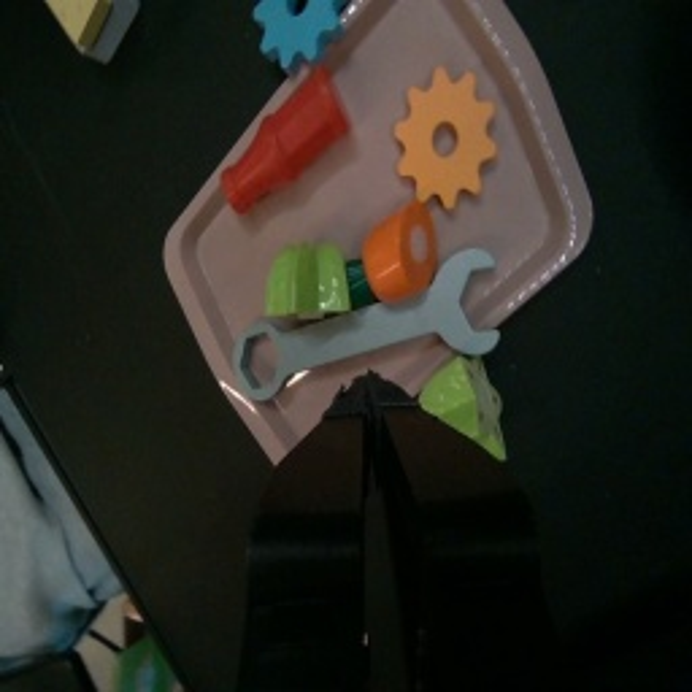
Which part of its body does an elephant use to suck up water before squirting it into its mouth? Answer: An elephant uses its trunk to suck up water.
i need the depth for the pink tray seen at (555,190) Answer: 21.2 cm
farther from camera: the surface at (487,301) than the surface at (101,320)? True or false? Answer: false
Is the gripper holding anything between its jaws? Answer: No, the gripper's jaws look closed with nothing held between them.
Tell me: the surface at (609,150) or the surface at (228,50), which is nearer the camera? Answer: the surface at (609,150)
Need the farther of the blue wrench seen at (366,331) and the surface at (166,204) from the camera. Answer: the surface at (166,204)
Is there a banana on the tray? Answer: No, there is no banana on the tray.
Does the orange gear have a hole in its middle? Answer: Yes, it does.
